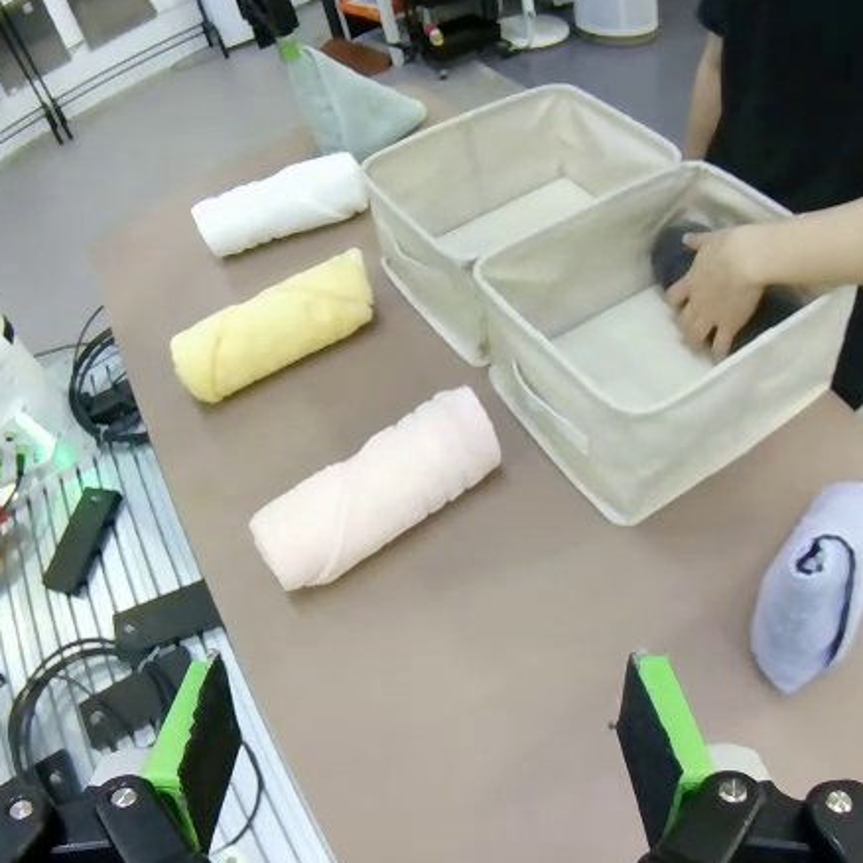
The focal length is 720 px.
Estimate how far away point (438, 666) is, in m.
0.551
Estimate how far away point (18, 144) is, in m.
3.507
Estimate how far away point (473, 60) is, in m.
2.846
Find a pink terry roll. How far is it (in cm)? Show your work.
Position in the image: (353, 507)
Edge pixels: (268, 562), (488, 420)
Size in the image = √((488 - 268)² + (562 - 420)²) = 262 px
Actual size ≈ 21.2 cm
Distance from the camera = focal length · actual size / size in the image = 720 · 21.2 / 262 = 58.3 cm
